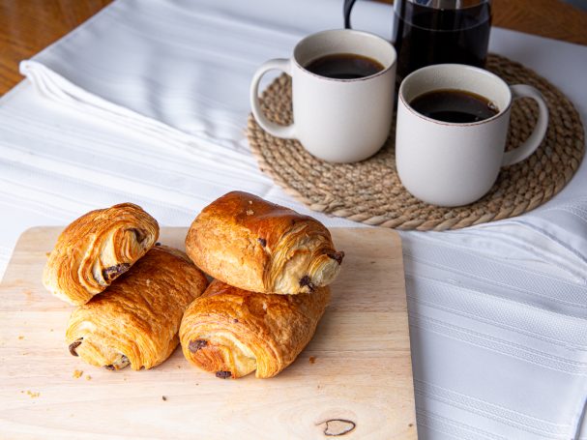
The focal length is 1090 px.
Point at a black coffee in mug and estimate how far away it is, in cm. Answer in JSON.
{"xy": [454, 106], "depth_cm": 85.0}
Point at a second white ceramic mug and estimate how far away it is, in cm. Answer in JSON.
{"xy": [457, 145], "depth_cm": 81.1}
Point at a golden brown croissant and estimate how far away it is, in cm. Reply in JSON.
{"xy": [261, 246], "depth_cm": 73.0}
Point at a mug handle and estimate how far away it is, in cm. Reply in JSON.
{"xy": [537, 129], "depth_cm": 85.8}
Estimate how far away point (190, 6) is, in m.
1.119
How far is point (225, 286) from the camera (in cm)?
74.6
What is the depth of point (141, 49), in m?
1.066
